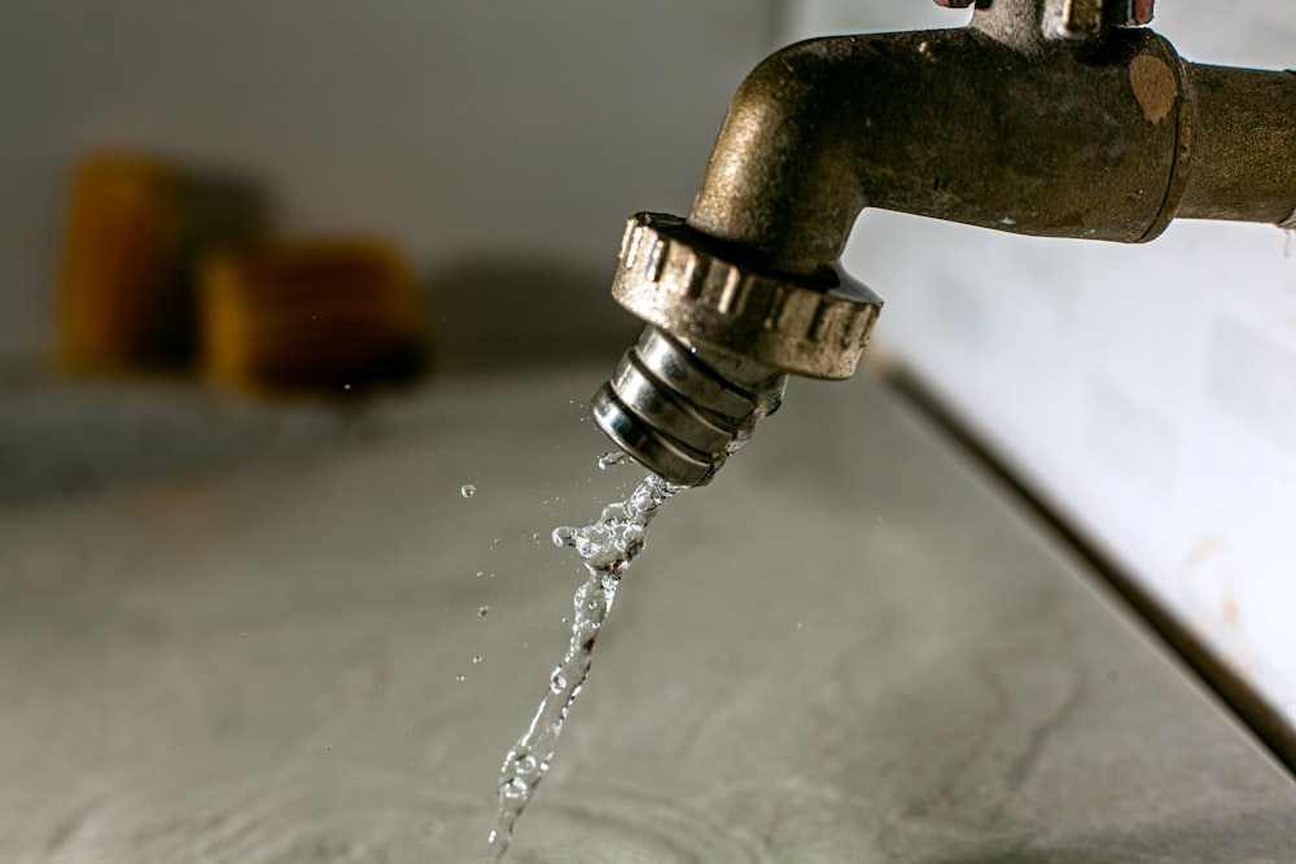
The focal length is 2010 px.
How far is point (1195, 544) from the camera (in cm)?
39.6
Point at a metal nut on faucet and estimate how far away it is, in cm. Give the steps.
Pixel: (741, 301)
Edges: (622, 259), (866, 342)
Span in pixels = sqrt((866 - 622)^2 + (342 - 259)^2) = 258 px
Actual span ≈ 3.5 cm
Distance from the camera = focal length * actual span / span in pixels = 2010 * 3.5 / 258 = 27.3 cm
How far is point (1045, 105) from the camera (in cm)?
28.5
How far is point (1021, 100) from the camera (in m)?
0.28
